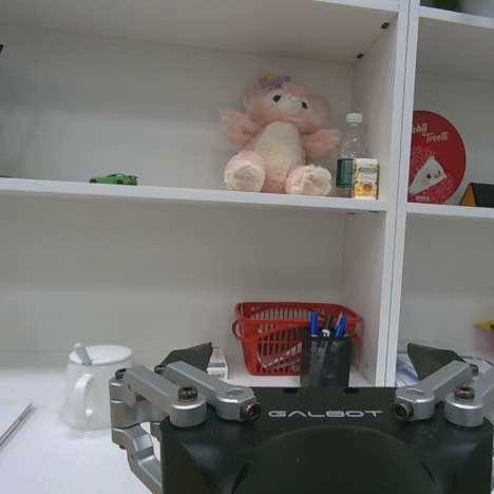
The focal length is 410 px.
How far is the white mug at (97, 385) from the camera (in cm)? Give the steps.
True size ≈ 11.6 cm
Opposite edges: (93, 429), (101, 345)
Size in the image = √((101 - 93)² + (429 - 345)²) = 84 px
Distance = focal length × true size / size in the image = 410 × 11.6 / 84 = 56.6 cm
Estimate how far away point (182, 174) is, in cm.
90.1
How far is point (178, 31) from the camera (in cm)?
81.3
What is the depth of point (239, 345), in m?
0.944
